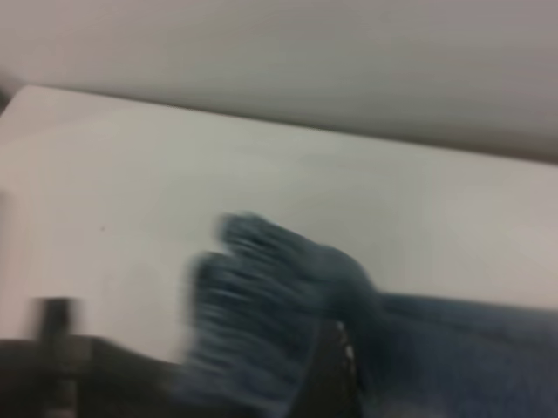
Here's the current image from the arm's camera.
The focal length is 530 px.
What's the camera's distance to the surface at (501, 257)?
Answer: 0.396 m
What's the camera's distance to the surface at (513, 57)?
Answer: 0.417 m
What's the camera's distance to the surface at (184, 192)?
Answer: 0.595 m
What's the camera's distance to the surface at (128, 104)?
Answer: 0.727 m
